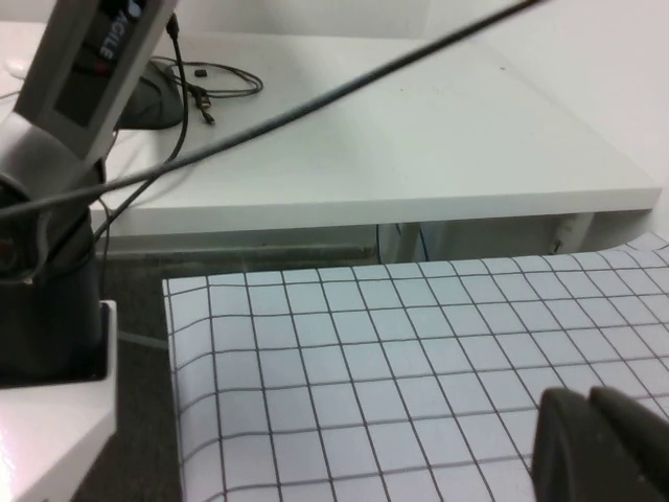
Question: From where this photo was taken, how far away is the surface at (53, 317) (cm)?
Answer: 42.2 cm.

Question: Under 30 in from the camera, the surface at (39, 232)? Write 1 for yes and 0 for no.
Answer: 1

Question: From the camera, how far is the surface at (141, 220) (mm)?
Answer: 699 mm.

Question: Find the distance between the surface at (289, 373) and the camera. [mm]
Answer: 564 mm.

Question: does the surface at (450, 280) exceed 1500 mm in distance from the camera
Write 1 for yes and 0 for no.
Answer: 0

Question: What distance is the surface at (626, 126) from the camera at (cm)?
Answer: 94.2 cm.

